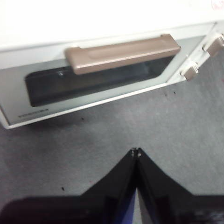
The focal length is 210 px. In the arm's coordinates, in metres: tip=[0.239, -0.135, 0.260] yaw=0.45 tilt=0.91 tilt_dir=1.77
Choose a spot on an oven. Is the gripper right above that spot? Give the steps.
Oven: pixel (100, 28)
Spot straight below the gripper: (89, 207)
Error right in the image ≈ -0.027 m, after correcting for the viewing angle (in raw pixels, the point is right of the landing spot)
Error up in the image ≈ 0.149 m
Image right, in the arm's axes = (cos(yaw), sin(yaw)) = (cos(0.45), sin(0.45)) = (0.900, 0.435)
Image up, in the arm's axes = (-sin(yaw), cos(yaw)) = (-0.435, 0.900)
Move = error right × image right + error up × image up = -0.027 × (0.900, 0.435) + 0.149 × (-0.435, 0.900) = (-0.089, 0.122) m
New position = tip + move = (0.239, -0.135) + (-0.089, 0.122) = (0.150, -0.013) m
Distance to move = √((-0.089)² + 0.122²) = 0.151 m
Lined up (within 0.02 m)? 0.151 ≥ 0.02, so no
